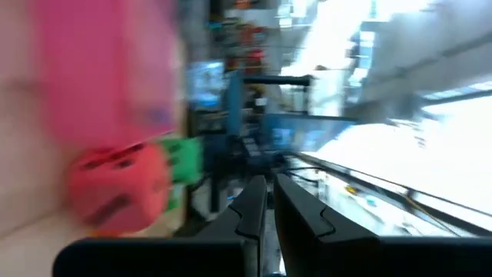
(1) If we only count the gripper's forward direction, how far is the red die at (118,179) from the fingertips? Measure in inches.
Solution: Approx. 4.6 inches.
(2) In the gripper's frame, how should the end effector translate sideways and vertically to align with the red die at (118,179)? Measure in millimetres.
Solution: You'd move 136 millimetres to the left and 62 millimetres down.
